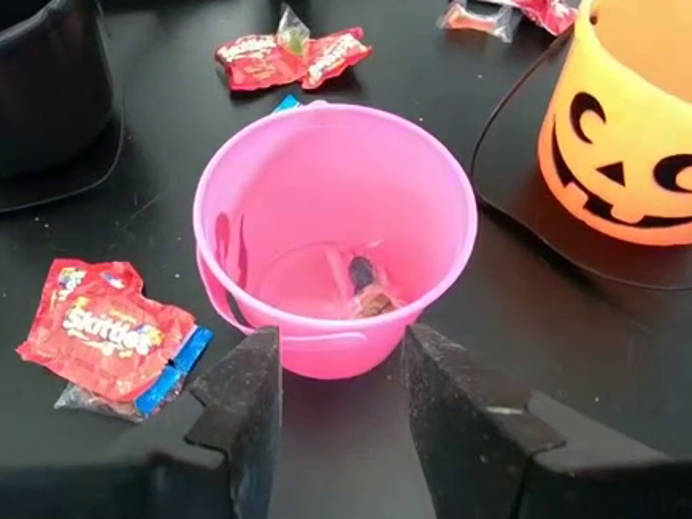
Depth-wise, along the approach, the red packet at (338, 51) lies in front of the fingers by 0.421 m.
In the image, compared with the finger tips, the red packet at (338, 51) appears higher.
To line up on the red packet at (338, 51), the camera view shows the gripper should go up.
